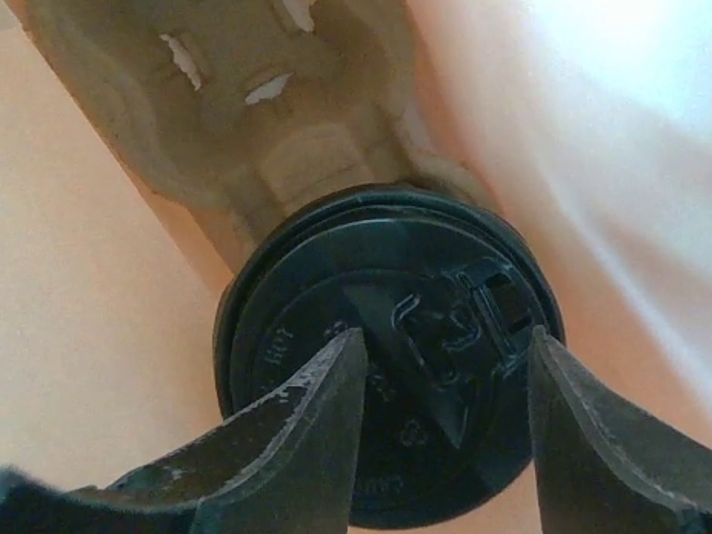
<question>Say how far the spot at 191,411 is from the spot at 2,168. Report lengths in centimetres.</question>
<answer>12.3 centimetres</answer>
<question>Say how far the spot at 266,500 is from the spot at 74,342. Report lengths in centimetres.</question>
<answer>23.8 centimetres</answer>
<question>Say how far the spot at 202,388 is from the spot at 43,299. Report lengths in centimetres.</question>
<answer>7.2 centimetres</answer>
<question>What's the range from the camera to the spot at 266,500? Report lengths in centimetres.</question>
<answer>7.2 centimetres</answer>
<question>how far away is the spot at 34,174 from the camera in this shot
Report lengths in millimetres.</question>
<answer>264 millimetres</answer>
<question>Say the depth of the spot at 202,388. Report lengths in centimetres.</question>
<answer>30.3 centimetres</answer>
